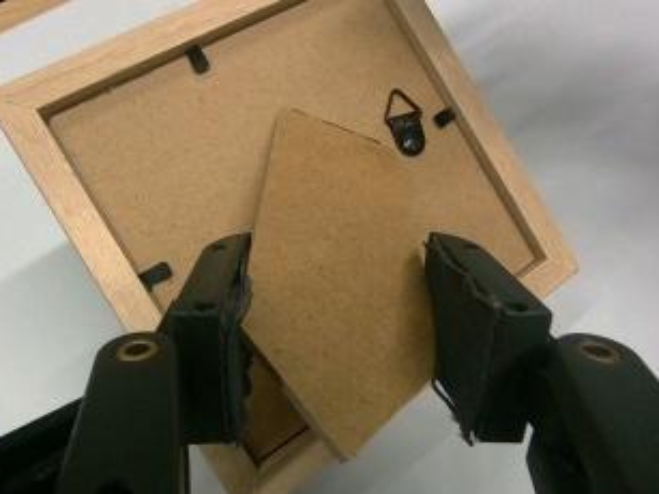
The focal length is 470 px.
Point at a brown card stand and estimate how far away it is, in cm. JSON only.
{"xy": [323, 323], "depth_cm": 8.4}
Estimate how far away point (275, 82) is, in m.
0.124
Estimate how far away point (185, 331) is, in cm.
6.9
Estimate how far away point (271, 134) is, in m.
0.120
